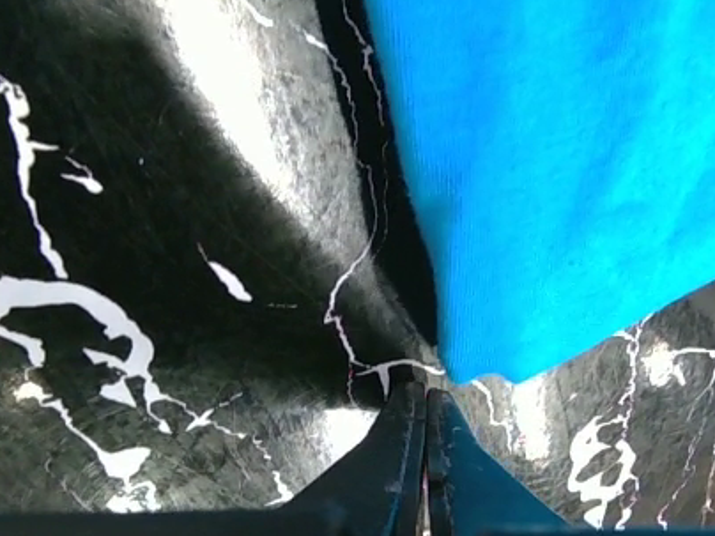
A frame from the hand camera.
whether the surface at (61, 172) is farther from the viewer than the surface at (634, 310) No.
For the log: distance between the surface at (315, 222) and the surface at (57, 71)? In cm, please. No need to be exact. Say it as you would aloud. Four centimetres.
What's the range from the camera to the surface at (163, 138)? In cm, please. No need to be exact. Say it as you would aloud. Eleven centimetres.
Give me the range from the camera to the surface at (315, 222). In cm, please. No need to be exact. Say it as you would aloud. Twelve centimetres.
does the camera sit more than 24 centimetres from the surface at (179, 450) No.
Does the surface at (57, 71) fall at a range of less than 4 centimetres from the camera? No.
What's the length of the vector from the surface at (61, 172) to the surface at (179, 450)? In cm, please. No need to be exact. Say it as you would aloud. Six centimetres.
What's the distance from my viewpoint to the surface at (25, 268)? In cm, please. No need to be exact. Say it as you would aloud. Eleven centimetres.
